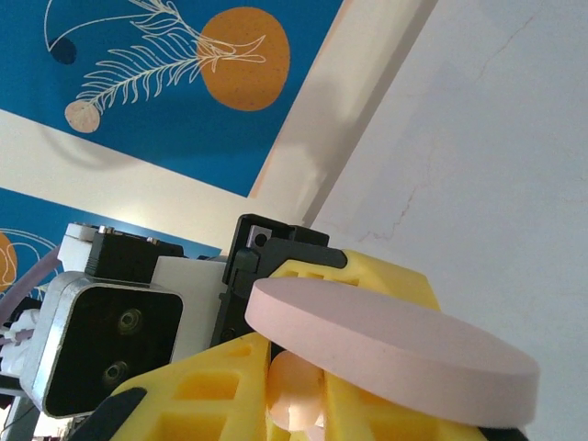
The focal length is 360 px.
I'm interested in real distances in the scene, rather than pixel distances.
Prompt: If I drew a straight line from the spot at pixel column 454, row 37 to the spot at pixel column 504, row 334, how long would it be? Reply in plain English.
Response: The 3D distance between the spot at pixel column 454, row 37 and the spot at pixel column 504, row 334 comes to 43.5 cm.

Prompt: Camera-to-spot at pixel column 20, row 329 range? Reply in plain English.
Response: The camera sees the spot at pixel column 20, row 329 at a depth of 36.5 cm.

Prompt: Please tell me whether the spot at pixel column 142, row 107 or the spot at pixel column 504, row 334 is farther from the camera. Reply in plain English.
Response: As for the spot at pixel column 142, row 107 and the spot at pixel column 504, row 334, the farther away is the spot at pixel column 142, row 107.

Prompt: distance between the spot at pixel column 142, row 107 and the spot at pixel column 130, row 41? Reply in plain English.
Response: The estimated distance from the spot at pixel column 130, row 41 to the spot at pixel column 142, row 107 is 9.8 cm.

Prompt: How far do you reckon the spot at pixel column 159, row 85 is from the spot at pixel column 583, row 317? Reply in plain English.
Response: The distance from the spot at pixel column 159, row 85 to the spot at pixel column 583, row 317 is 61.6 cm.

